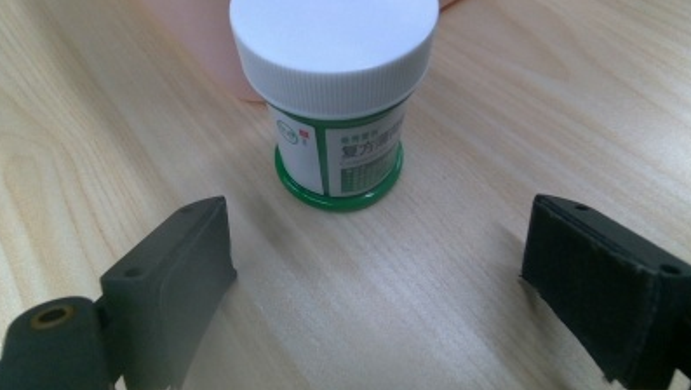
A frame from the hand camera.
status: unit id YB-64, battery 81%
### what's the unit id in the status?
the unit id is YB-64.

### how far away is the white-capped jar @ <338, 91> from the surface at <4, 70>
148 millimetres.

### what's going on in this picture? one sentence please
a small white-lidded jar with a green base and a printed label sits on a light wood-grain surface between two dark gripper fingers, with something pinkish behind it.

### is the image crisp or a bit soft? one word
soft

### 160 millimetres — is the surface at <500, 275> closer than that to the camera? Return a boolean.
True

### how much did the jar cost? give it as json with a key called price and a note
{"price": null, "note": "can't tell the price from the photo"}

